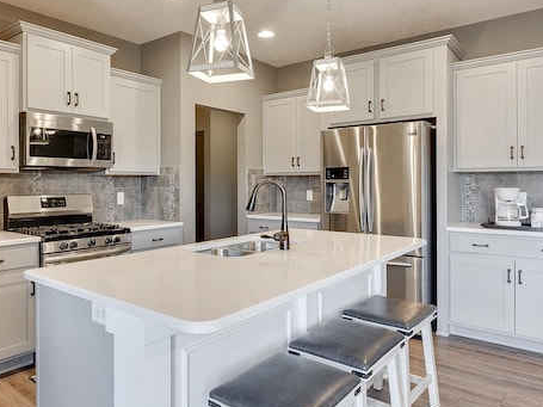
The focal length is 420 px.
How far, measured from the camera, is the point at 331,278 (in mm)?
1682

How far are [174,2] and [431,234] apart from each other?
2.97 meters

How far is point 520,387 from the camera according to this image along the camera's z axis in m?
2.86

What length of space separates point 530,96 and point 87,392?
3.80 metres

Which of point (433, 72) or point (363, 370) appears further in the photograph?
point (433, 72)

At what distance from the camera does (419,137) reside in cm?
368

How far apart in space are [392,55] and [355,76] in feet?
1.25

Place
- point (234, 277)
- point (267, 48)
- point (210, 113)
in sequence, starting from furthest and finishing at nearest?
point (210, 113) → point (267, 48) → point (234, 277)

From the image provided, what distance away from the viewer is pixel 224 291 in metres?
1.39

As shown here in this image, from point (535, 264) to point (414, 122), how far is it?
4.67 feet

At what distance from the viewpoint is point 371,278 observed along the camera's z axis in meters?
2.68

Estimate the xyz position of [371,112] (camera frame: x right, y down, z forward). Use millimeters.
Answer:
(947, -868, 4142)

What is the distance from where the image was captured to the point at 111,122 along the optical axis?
374 centimetres

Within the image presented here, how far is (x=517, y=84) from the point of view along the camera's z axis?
3.66m

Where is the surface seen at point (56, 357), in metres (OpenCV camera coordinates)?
(-0.90, 0.65, 1.69)

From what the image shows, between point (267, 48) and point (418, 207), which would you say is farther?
point (267, 48)

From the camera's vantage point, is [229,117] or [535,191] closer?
[535,191]

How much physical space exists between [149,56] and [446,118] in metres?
2.93

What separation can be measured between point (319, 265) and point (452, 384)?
1622mm

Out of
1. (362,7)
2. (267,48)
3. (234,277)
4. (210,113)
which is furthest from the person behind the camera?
(210,113)

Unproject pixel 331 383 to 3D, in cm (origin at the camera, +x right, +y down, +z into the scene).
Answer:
(19, 60, 143)

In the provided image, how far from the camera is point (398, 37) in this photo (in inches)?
173

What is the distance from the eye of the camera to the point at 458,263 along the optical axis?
12.2ft
